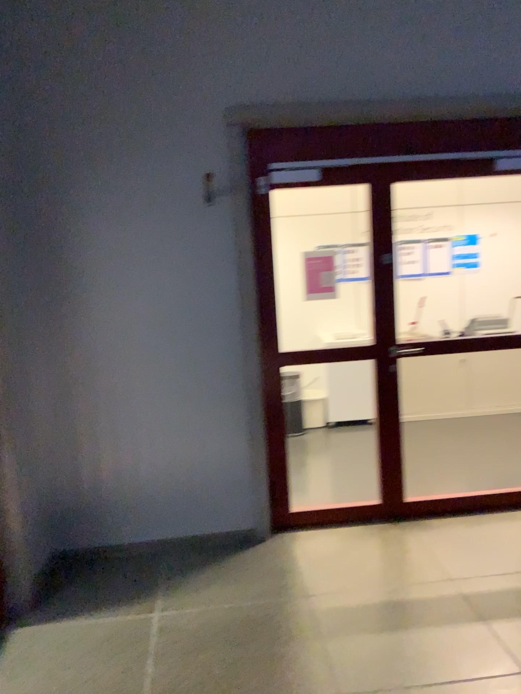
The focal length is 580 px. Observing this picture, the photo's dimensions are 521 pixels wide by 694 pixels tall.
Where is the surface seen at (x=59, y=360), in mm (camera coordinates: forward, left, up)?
(3223, 1118, -119)

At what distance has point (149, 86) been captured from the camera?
10.2ft

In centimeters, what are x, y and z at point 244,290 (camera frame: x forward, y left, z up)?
(327, 9, 28)

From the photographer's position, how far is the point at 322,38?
10.4 ft

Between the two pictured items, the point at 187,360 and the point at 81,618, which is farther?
the point at 187,360

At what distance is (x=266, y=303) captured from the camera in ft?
11.0

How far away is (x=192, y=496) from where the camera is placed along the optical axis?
338cm

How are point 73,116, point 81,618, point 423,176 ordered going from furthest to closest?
point 423,176 → point 73,116 → point 81,618

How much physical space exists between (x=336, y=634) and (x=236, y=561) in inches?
33.3

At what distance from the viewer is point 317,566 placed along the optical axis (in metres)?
3.07

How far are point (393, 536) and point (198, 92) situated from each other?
2.75 m

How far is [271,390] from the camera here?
340 centimetres

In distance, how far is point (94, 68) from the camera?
10.1ft

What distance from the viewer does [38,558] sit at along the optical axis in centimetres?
312

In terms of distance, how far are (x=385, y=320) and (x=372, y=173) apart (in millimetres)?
858

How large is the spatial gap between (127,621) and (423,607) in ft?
4.49

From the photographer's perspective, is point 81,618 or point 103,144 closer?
point 81,618

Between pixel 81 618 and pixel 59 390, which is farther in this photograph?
pixel 59 390

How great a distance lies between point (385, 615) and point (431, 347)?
1572mm

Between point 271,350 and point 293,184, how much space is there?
96cm

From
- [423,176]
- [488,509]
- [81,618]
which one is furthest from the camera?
[488,509]

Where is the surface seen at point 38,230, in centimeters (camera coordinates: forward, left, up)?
(313, 120, 59)

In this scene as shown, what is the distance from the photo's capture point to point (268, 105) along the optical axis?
3.17 m
